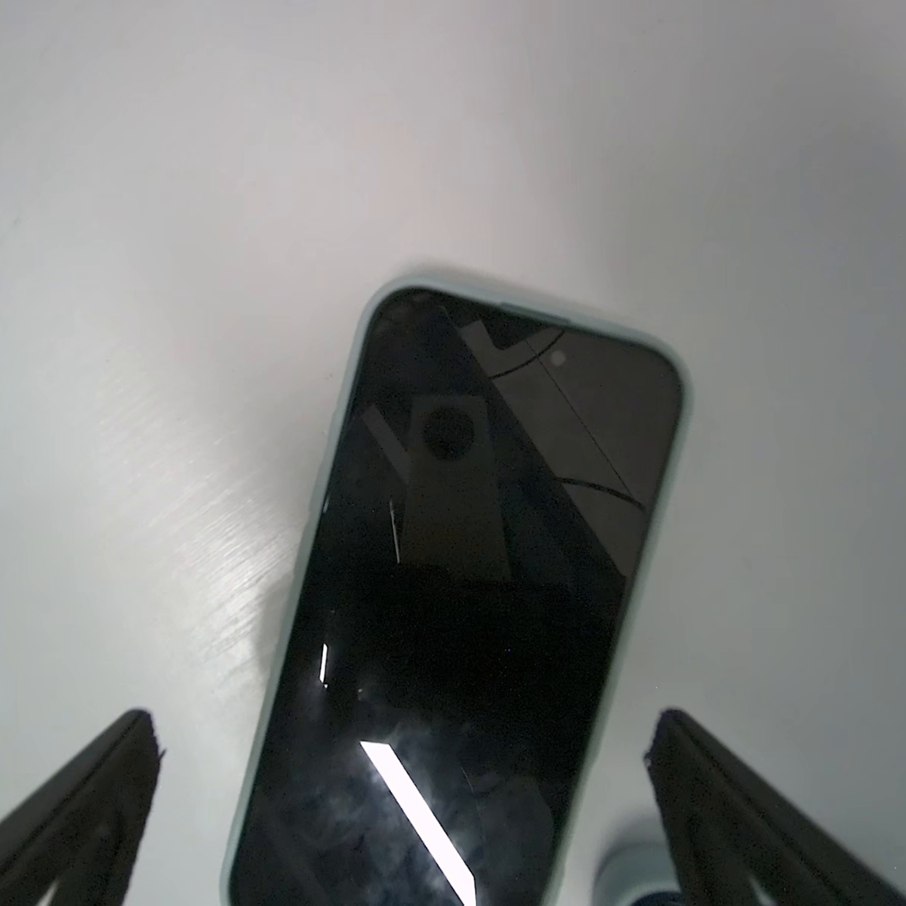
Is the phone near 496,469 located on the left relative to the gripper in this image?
No.
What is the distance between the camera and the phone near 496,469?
5 inches.
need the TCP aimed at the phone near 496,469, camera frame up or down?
Up.
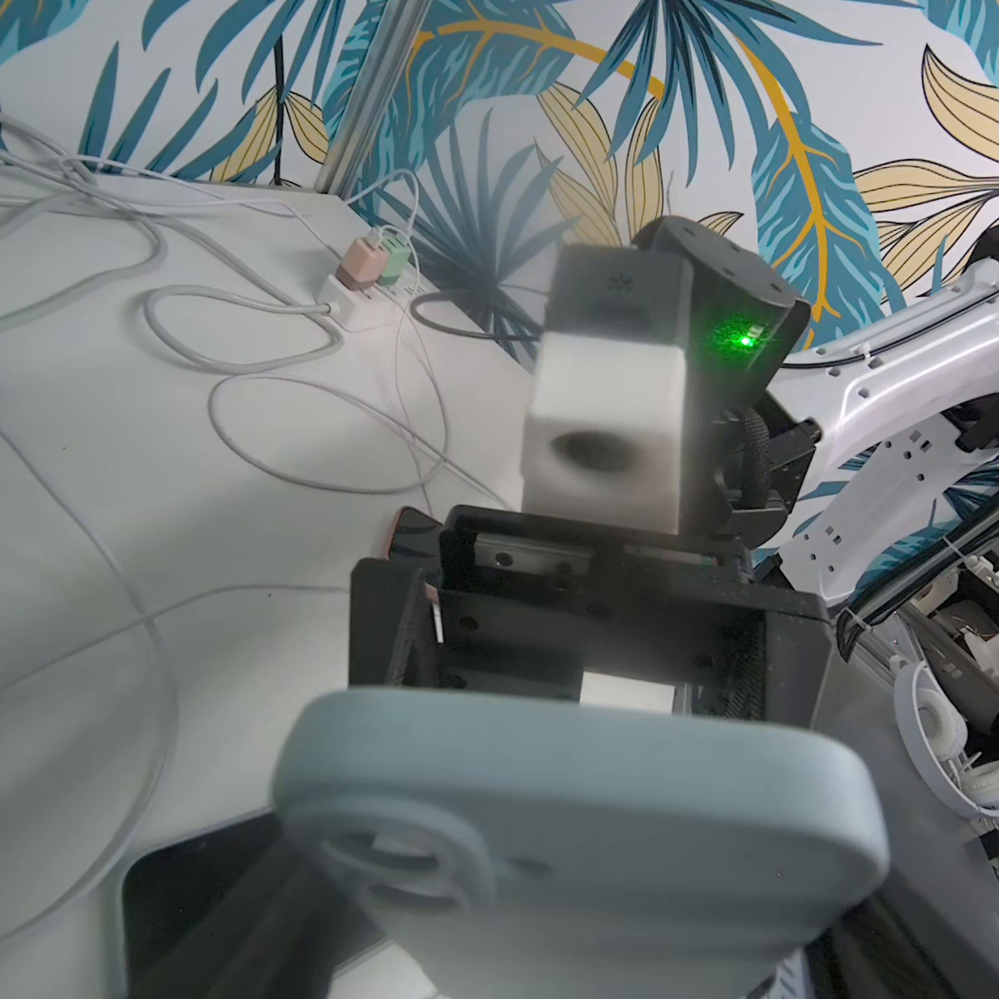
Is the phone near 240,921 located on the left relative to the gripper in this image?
Yes.
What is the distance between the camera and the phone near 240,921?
3 inches.
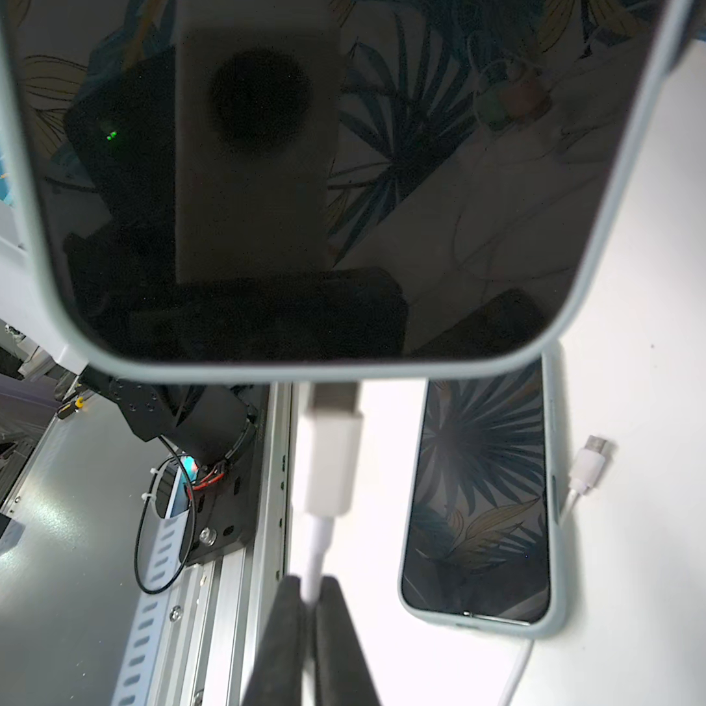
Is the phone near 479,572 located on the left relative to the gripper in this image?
No.
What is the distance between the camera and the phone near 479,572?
8 inches.
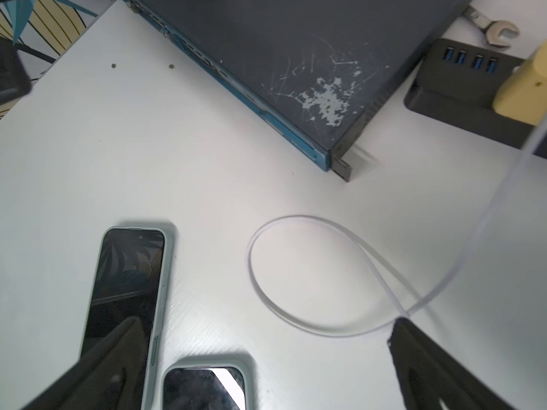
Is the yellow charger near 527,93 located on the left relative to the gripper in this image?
No.
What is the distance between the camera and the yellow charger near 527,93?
7 inches.
